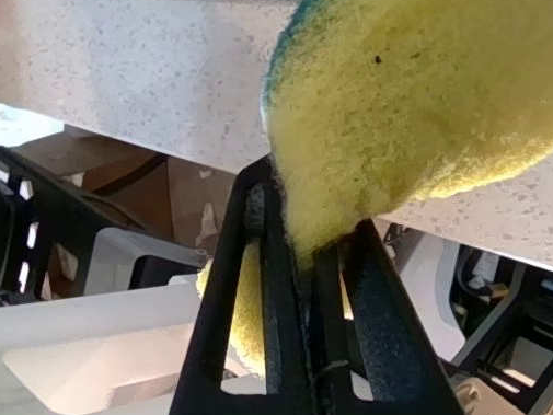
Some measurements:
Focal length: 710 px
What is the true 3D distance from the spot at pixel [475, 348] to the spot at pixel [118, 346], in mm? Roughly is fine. 667
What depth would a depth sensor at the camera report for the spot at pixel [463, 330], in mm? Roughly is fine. 1127
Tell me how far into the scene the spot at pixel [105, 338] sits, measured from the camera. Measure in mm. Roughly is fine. 390
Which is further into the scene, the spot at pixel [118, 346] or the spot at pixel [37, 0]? spot at pixel [37, 0]
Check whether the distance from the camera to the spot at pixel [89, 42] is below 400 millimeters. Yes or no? no
